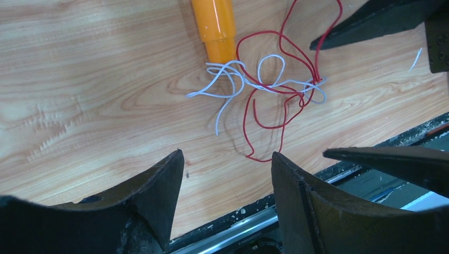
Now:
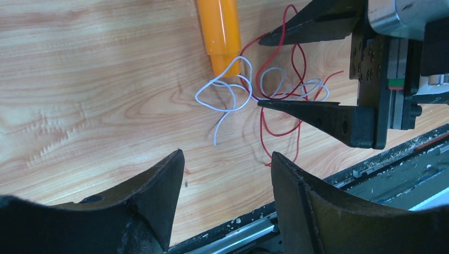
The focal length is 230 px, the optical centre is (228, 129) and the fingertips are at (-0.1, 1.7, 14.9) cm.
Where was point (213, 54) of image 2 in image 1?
[207, 41]
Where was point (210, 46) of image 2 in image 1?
[203, 32]
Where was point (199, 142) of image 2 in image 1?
[199, 132]
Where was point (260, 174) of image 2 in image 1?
[263, 164]
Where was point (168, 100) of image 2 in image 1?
[164, 91]
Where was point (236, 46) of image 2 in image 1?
[230, 30]
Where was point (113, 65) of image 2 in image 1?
[106, 56]
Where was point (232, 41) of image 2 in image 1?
[225, 26]
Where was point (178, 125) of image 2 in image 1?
[176, 116]
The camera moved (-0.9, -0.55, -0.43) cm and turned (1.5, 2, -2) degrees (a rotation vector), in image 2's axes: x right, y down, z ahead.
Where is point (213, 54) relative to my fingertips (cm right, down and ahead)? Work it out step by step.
In image 1: (207, 41)
Lens distortion: small
Corrected for the turn = (207, 41) rotated by (-1.5, -2, 2) degrees = (202, 47)
Shift in x = 202 − 213 = -11 px
Pixels from centre = 202 − 228 = -26 px
Depth = (focal length × move right − pixels from centre × move ahead) / shift = (230 × (-0.9) − (-26) × (-0.43)) / (-11) = (-207 − 11.18) / (-11) = -218.18 / (-11) = 19.8 cm
Right of the camera = (x − centre x) × depth / focal length = (213 − 228) × 19.8 / 230 = -1.3 cm
Down from the camera = (y − centre y) × depth / focal length = (54 − 129) × 19.8 / 230 = -6.5 cm
Offset = (right, down, depth) − fingertips = (-1.3, -6.5, 19.8) − (-0.1, 1.7, 14.9) = (-1.2, -8.2, 4.9) cm
Between the fingers? no
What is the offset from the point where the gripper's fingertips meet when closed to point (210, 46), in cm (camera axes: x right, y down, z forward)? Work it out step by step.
In image 1: (203, 32)
Lens distortion: small
Corrected for the turn = (203, 32) rotated by (-1.5, -2, 2) degrees = (198, 38)
Shift in x = 198 − 210 = -12 px
Pixels from centre = 198 − 228 = -30 px
Depth = (focal length × move right − pixels from centre × move ahead) / shift = (230 × (-0.9) − (-30) × (-0.43)) / (-12) = (-207 − 12.9) / (-12) = -219.9 / (-12) = 18.3 cm
Right of the camera = (x − centre x) × depth / focal length = (210 − 228) × 18.3 / 230 = -1.4 cm
Down from the camera = (y − centre y) × depth / focal length = (46 − 129) × 18.3 / 230 = -6.6 cm
Offset = (right, down, depth) − fingertips = (-1.4, -6.6, 18.3) − (-0.1, 1.7, 14.9) = (-1.3, -8.3, 3.4) cm
Between the fingers? no
